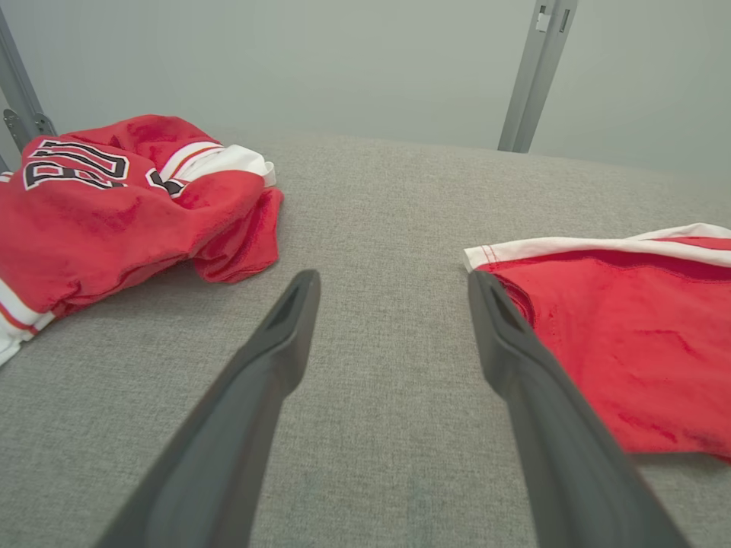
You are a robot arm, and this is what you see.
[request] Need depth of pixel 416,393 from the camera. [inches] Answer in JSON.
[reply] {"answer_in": 7.4}
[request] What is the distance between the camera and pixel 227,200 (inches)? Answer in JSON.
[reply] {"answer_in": 8.2}
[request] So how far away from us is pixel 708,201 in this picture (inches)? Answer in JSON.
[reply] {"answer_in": 13.5}
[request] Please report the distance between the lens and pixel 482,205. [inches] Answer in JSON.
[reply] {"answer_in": 12.2}
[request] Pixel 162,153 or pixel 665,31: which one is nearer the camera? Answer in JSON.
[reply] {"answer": "pixel 162,153"}
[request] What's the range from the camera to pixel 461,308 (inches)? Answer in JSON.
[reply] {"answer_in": 8.9}
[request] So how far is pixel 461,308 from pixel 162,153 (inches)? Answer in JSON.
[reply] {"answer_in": 10.2}
